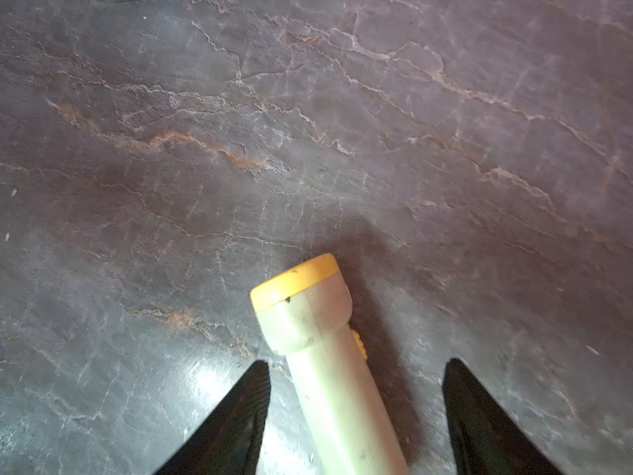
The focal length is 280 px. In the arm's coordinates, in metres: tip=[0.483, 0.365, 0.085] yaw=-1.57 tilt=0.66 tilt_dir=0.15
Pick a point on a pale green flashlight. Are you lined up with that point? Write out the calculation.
Pale green flashlight: at (333, 385)
Where the gripper would land if it went straight down: (362, 352)
Error right in the image ≈ -0.012 m
Error up in the image ≈ -0.011 m
Image right, in the arm's axes = (cos(yaw), sin(yaw)) = (cos(-1.57), sin(-1.57)) = (0.001, -1.000)
Image up, in the arm's axes = (-sin(yaw), cos(yaw)) = (1.000, 0.001)
Move = error right × image right + error up × image up = -0.012 × (0.001, -1.000) + (-0.011) × (1.000, 0.001) = (-0.011, 0.012) m
Target = tip + move = (0.483, 0.365) + (-0.011, 0.012) = (0.472, 0.377) m
Length of the move = √((-0.011)² + 0.012²) = 0.016 m
Lined up (within 0.02 m)? 0.016 < 0.02, so yes
